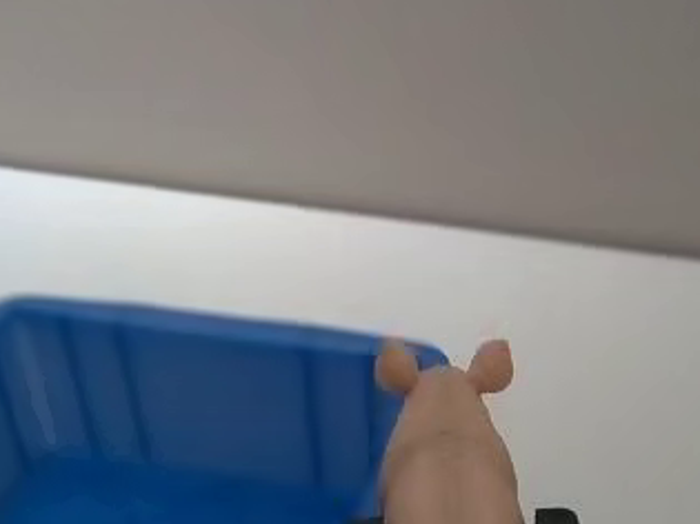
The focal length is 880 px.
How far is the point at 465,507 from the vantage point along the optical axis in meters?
0.161

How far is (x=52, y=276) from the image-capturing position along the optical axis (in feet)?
1.716

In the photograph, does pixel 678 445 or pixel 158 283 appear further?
pixel 158 283

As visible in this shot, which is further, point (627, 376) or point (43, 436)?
point (627, 376)

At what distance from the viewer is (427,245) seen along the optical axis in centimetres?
53.9

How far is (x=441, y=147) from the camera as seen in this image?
546 mm

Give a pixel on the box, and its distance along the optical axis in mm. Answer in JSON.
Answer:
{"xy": [127, 407], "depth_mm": 354}

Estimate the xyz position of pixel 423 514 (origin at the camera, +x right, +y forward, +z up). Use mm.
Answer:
(14, 162, -48)

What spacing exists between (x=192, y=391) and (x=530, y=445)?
0.474 feet

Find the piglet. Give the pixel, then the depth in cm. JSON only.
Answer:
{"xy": [454, 520], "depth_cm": 15.9}

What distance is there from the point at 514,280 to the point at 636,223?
90mm

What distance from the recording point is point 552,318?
1.502ft

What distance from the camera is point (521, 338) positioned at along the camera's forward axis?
44.4cm

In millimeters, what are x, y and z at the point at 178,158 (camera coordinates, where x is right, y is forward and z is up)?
(-116, 622, 70)

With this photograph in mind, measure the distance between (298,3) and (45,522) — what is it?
0.335 m

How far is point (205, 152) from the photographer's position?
2.009ft

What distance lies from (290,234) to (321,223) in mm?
24

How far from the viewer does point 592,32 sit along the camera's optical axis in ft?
1.579

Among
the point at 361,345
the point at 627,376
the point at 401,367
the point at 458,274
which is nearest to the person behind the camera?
the point at 401,367
